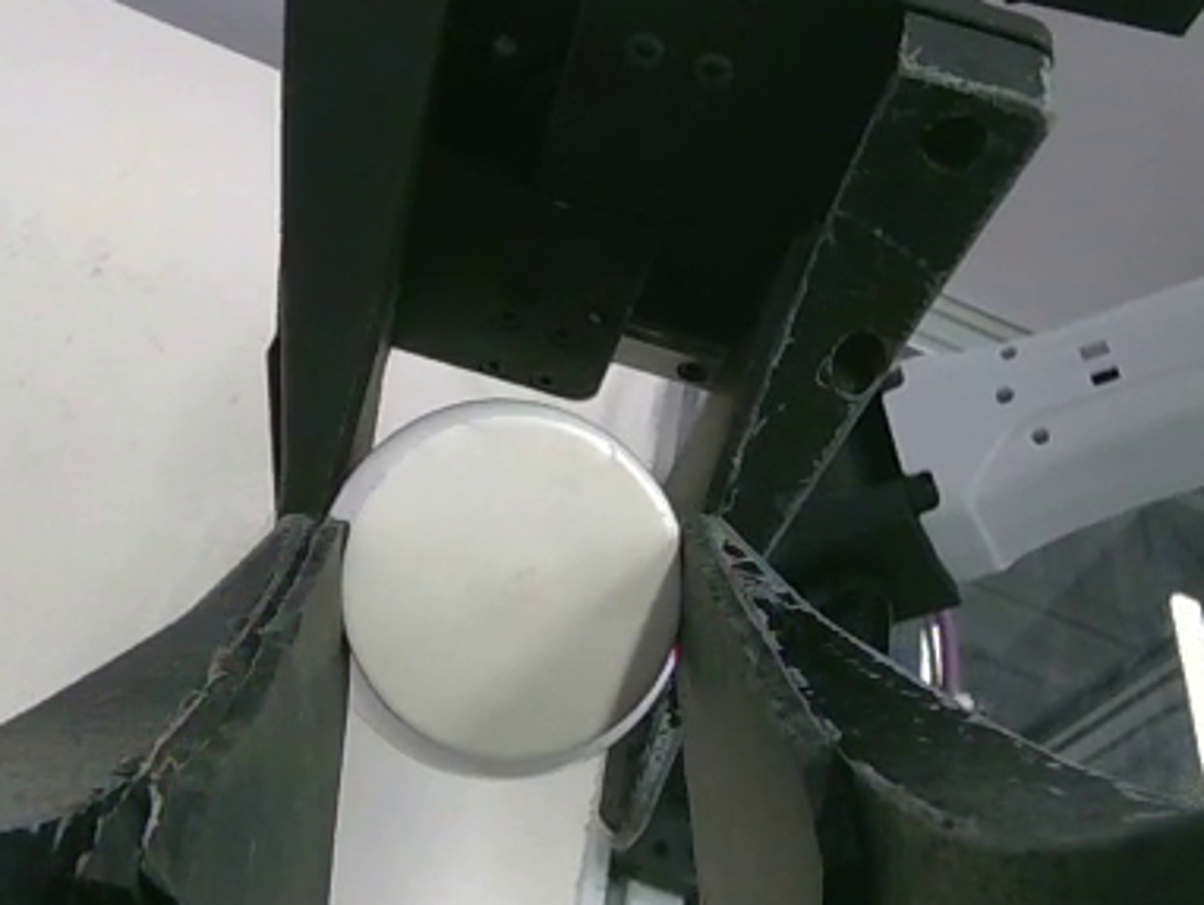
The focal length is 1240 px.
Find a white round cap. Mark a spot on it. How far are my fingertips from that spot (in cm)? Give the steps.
Where the fingertips would meet: pixel (519, 547), depth: about 14.9 cm
White round cap: pixel (512, 584), depth: about 13.9 cm
Ahead = object depth - fingertip depth = 13.9 - 14.9 = -1.0 cm
Right of the fingertips: about -0.1 cm
Down from the fingertips: about 0.3 cm
Straight-line distance = sqrt(ahead^2 + right^2 + down^2) = sqrt((-1.0)^2 + (-0.1)^2 + 0.3^2) = 1.0 cm
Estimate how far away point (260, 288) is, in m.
0.550
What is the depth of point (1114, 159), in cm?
64.6
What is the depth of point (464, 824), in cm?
42.7
